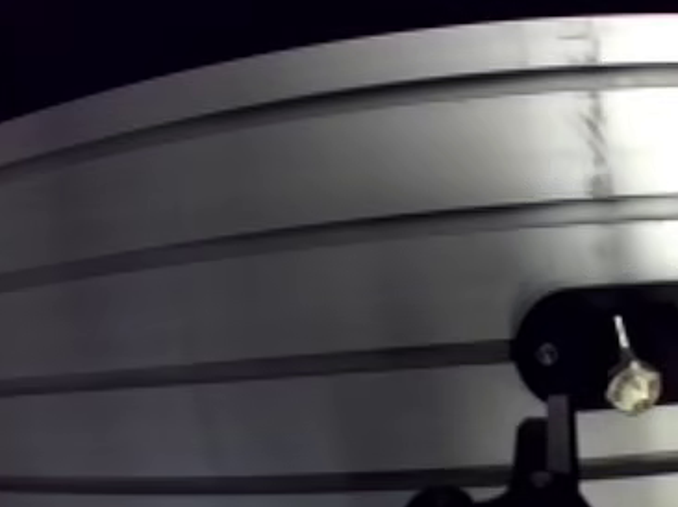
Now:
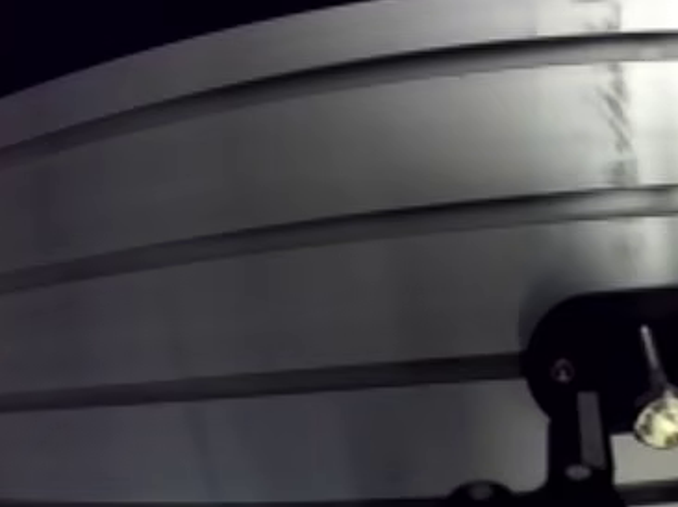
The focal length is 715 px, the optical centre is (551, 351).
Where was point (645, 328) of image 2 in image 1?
[618, 318]
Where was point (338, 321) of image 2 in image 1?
[347, 312]
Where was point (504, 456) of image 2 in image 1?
[494, 431]
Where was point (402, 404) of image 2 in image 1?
[403, 387]
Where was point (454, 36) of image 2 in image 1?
[454, 64]
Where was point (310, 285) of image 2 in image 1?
[323, 281]
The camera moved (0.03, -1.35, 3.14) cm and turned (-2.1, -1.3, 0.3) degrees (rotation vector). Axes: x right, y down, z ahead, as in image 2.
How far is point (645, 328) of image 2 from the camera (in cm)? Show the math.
In image 1: (618, 318)
Lens distortion: small
Corrected for the turn = (618, 318) rotated by (2.1, 1.3, -0.3) degrees = (634, 291)
Shift in y = 291 - 328 = -37 px
Pixels from centre = 291 - 351 = -60 px
Depth = (focal length × move down - pixels from centre × move ahead) / shift = (715 × (-1.35) - (-60) × 3.14) / (-37) = (-965.25 - (-188.4)) / (-37) = -776.85 / (-37) = 21.0 cm
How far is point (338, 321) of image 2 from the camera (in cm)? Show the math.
In image 1: (347, 312)
Lens distortion: too large to triangulate
Estimated depth ≈ 22.8 cm
